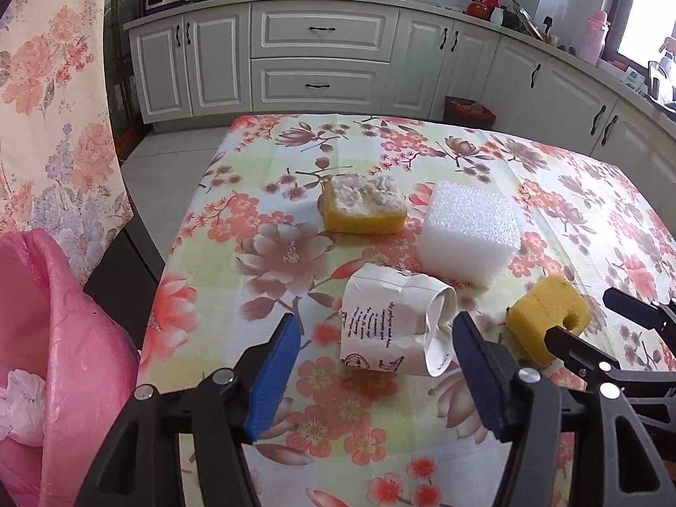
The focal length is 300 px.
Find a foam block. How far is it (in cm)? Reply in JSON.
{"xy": [469, 238], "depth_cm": 19.0}
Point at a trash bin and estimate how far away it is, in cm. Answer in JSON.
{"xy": [464, 113], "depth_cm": 134.9}
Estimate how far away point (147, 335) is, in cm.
15.2
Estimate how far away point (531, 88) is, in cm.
108.2
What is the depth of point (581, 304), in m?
0.18
